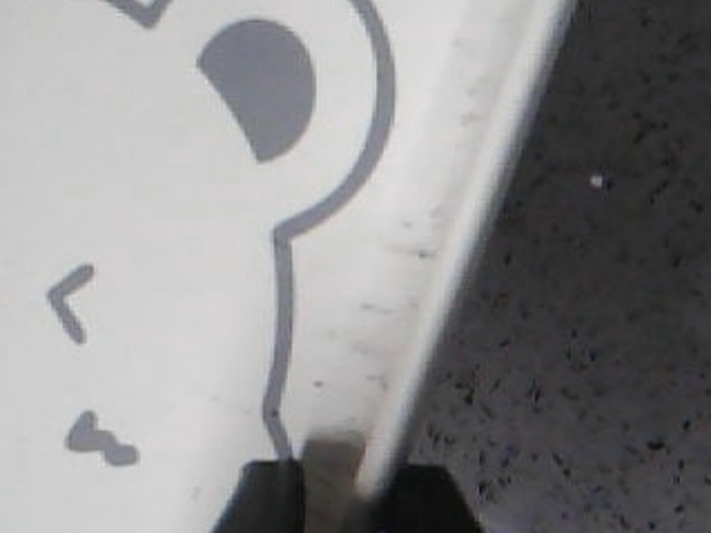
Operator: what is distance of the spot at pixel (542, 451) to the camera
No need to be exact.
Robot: 9 in
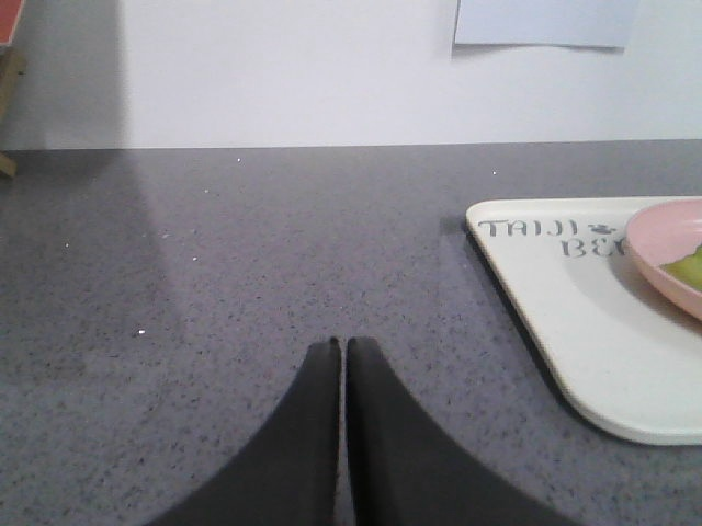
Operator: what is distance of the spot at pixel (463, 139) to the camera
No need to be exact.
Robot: 27 in
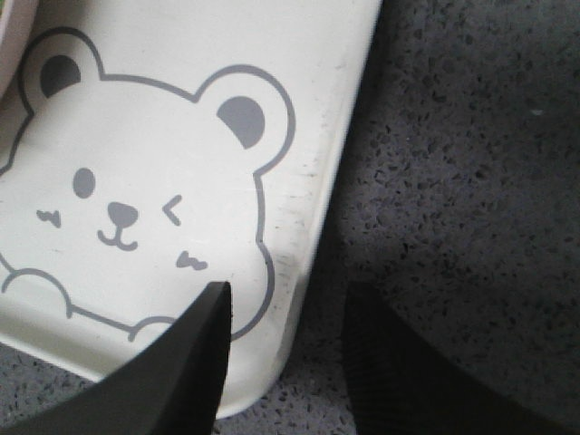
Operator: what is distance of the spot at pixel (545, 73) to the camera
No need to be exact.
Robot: 5 in
